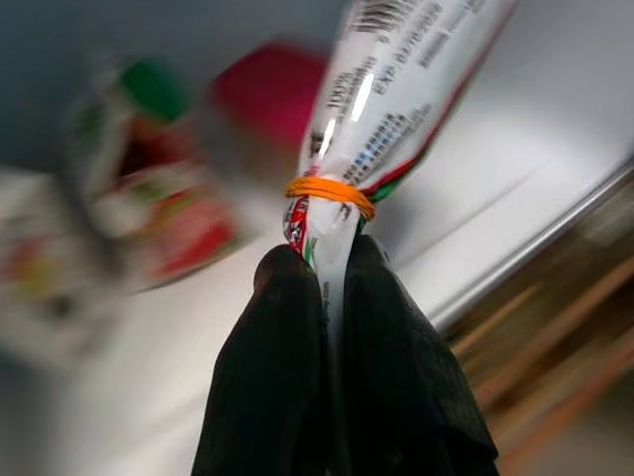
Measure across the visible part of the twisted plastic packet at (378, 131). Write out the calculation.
Actual size ≈ 2.6 cm
Edges: (316, 100), (423, 153)
Size in the image = √((423 − 316)² + (153 − 100)²) = 119 px
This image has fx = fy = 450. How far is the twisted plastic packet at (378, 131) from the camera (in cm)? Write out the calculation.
Depth = focal length × actual size ÷ size in the image = 450 × 2.6 ÷ 119 = 9.8 cm
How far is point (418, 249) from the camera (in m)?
0.26
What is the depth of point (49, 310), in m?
0.18
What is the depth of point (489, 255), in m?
0.26
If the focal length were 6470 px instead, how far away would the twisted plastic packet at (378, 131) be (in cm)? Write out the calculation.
Depth = focal length × actual size ÷ size in the image = 6470 × 2.6 ÷ 119 = 141.4 cm
